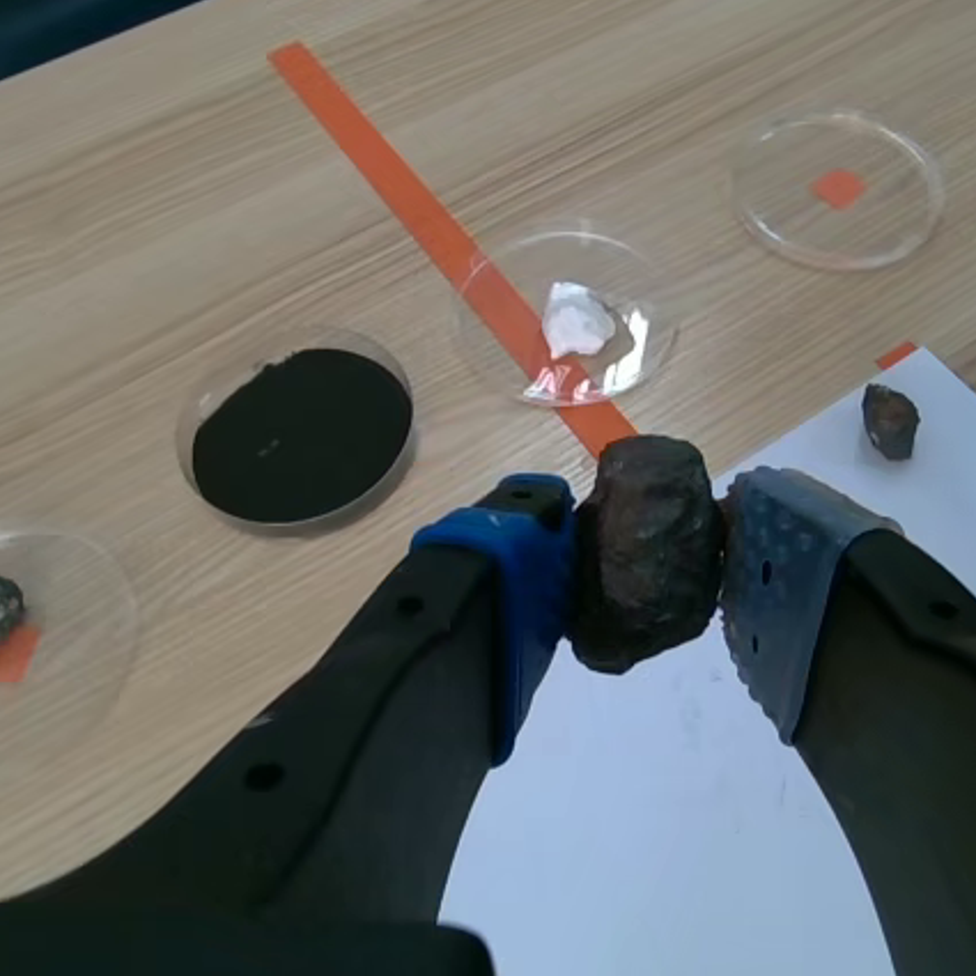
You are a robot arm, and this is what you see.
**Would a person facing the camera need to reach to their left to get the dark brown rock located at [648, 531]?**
Yes.

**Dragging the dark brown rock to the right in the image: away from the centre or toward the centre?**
Away from the centre.

